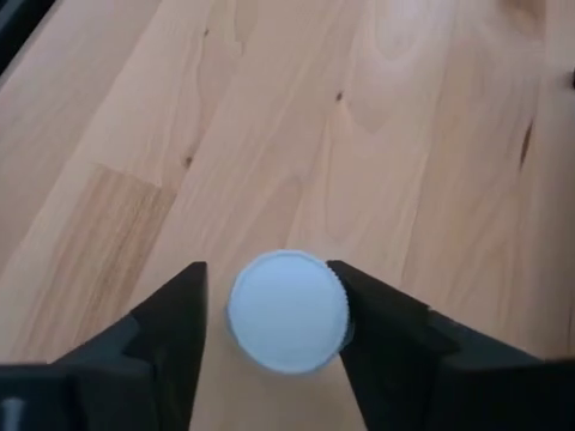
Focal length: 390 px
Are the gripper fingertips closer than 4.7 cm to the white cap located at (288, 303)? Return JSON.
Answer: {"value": true}
